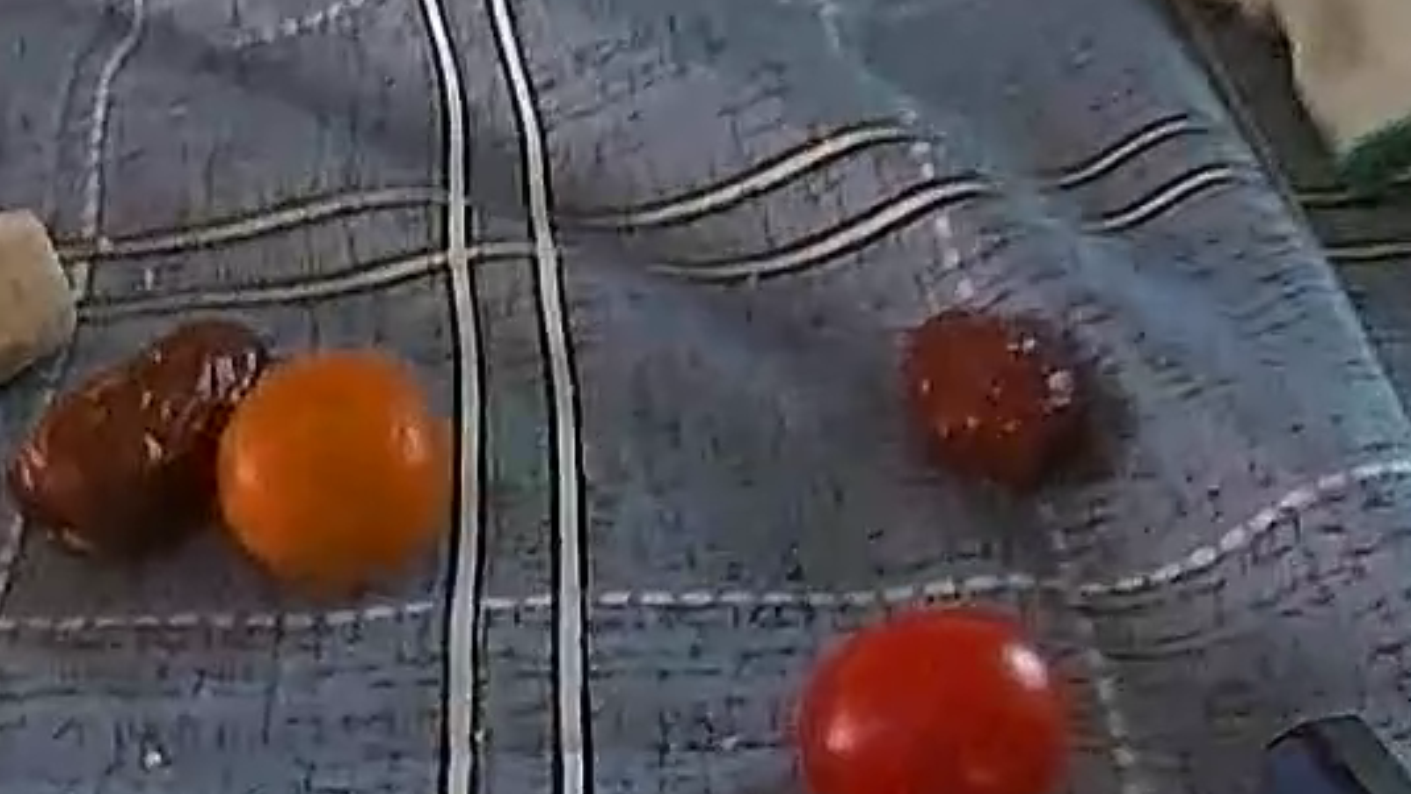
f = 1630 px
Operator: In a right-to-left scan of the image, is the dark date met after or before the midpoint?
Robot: before
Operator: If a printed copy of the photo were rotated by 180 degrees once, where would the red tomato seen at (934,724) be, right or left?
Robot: left
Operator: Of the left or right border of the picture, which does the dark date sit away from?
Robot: left
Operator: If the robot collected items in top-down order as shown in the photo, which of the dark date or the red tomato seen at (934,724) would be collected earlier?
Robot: the dark date
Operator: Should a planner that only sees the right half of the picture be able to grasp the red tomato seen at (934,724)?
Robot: yes
